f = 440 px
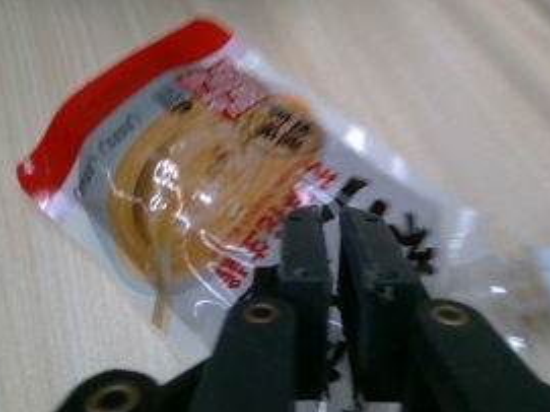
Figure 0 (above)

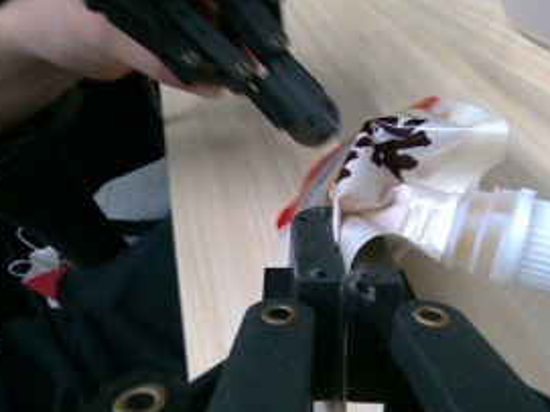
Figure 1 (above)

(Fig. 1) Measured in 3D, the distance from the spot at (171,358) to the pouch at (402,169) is 23 centimeters.
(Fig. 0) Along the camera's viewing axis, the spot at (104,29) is 19 centimeters out.
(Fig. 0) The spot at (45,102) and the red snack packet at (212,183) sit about 10 centimeters from each other.
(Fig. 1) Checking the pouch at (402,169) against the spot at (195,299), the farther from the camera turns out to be the spot at (195,299).
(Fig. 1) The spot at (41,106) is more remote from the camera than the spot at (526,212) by 26 centimeters.
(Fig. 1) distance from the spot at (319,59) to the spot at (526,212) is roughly 25 centimeters
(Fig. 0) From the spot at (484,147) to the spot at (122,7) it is 16 centimeters.
